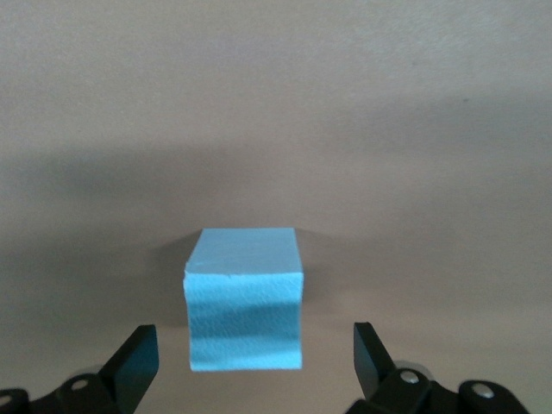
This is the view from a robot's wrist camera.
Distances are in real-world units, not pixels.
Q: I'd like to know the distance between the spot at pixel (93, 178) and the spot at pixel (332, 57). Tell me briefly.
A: Estimated: 15.8 centimeters.
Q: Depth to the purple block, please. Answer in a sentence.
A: I can't tell, because I don't see any purple block.
